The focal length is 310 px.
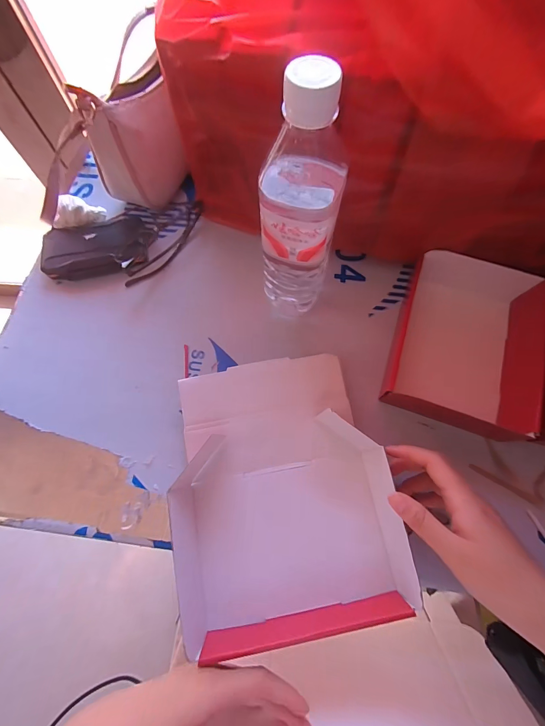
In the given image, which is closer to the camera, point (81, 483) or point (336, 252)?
point (81, 483)

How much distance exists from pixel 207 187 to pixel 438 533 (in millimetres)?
428

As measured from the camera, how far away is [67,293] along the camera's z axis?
38.3 centimetres

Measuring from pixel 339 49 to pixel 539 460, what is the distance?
1.363 ft

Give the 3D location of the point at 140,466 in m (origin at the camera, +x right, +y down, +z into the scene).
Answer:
(-0.132, 0.103, 0.313)

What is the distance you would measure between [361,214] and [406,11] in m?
0.17

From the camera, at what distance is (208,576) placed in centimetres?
27.9

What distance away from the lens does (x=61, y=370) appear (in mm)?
349

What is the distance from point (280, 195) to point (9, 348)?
347 mm

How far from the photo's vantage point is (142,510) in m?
0.30

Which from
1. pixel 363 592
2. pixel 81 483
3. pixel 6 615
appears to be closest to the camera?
pixel 363 592

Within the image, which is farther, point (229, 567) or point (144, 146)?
point (144, 146)

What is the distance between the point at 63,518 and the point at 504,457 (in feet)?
1.44

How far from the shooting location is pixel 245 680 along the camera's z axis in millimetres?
228

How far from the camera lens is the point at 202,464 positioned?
304 millimetres

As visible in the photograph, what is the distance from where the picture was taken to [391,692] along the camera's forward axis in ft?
0.92

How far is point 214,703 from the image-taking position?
21.3 cm

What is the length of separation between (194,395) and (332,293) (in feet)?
0.67

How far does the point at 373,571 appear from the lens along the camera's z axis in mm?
283

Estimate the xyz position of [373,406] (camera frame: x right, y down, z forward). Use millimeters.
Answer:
(107, 47, 333)

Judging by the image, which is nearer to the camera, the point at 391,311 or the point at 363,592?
the point at 363,592

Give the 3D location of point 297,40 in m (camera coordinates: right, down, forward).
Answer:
(0.020, -0.257, 0.249)

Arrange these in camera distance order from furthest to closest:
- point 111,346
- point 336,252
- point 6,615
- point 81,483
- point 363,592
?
point 6,615 > point 336,252 > point 111,346 > point 81,483 > point 363,592
